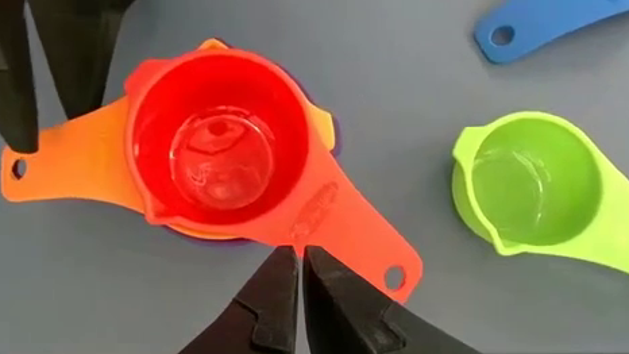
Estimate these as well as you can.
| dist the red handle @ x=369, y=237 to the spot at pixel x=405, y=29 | 14.5 cm |
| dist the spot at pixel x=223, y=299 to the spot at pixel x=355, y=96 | 13.1 cm |
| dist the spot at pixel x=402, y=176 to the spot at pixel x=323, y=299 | 17.0 cm |
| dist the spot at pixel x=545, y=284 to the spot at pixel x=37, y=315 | 26.9 cm |
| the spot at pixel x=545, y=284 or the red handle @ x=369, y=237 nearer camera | The red handle @ x=369, y=237 |
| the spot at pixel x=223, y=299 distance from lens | 22.4 cm |
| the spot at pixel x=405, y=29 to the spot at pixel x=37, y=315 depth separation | 4.5 cm |
